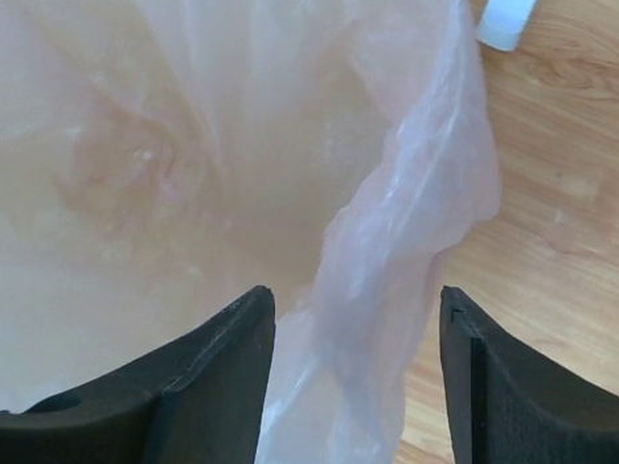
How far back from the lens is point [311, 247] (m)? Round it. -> 0.38 m
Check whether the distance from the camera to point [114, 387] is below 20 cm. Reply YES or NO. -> YES
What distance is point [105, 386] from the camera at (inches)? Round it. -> 3 in
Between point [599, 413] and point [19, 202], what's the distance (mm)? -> 293 mm
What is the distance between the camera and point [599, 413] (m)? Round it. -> 0.07 m
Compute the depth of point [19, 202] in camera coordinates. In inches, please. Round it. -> 12 in
